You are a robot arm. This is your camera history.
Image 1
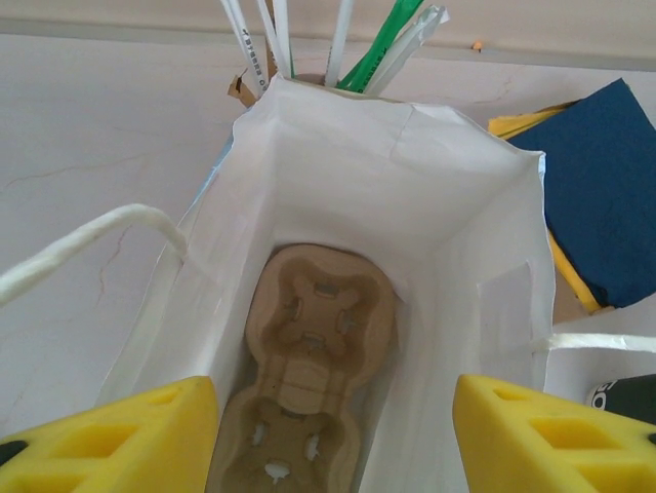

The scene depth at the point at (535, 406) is 74 mm.
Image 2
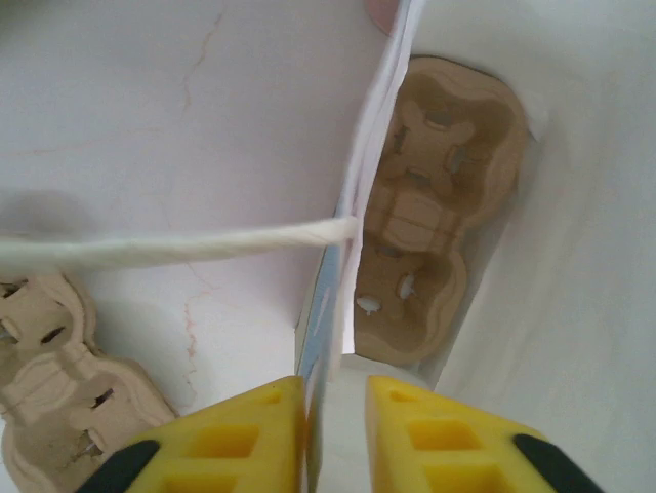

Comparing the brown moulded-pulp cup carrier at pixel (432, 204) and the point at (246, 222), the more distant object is the point at (246, 222).
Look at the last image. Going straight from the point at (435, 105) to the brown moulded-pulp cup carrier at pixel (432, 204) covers 75 mm.
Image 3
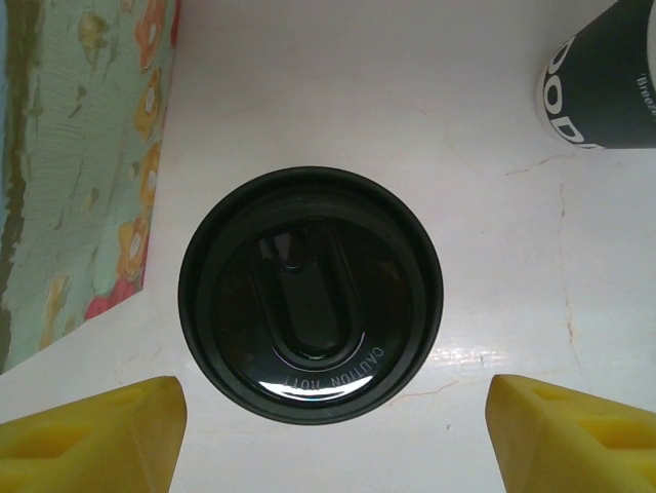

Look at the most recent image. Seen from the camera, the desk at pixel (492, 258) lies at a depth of 248 mm.
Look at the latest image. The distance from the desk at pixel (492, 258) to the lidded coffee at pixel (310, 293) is 166 mm.
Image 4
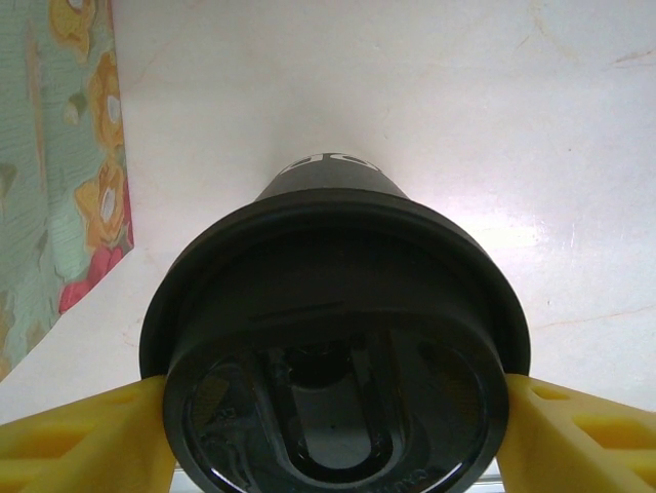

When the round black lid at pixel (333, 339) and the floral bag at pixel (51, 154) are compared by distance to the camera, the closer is the round black lid.
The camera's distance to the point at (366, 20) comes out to 157 mm.
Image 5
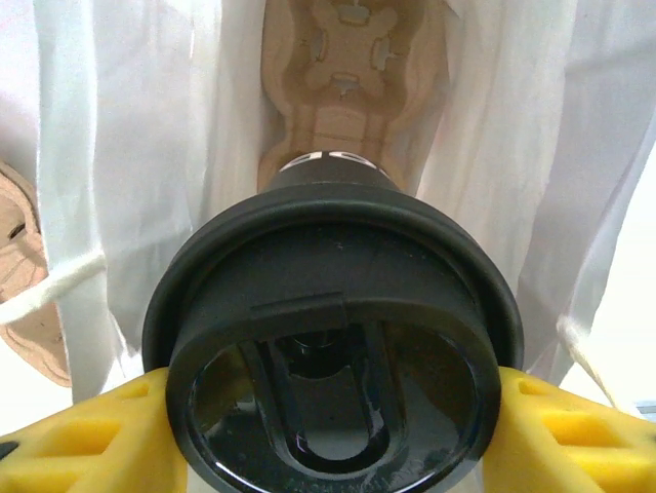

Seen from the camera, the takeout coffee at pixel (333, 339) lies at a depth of 79 mm.
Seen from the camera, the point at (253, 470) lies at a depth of 87 mm.
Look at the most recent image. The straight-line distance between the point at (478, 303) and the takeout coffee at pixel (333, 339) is 36 mm.
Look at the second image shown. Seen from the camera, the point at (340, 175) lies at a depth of 343 mm.
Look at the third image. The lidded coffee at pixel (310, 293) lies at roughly 121 mm from the camera.
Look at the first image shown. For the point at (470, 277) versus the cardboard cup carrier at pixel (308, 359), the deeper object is the cardboard cup carrier at pixel (308, 359).
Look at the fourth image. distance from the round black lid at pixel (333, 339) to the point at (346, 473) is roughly 36 mm
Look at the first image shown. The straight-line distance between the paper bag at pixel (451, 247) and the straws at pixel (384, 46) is 157 mm.
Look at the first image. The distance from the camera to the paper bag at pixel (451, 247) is 233 mm.
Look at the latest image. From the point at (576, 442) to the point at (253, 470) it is 64 mm.
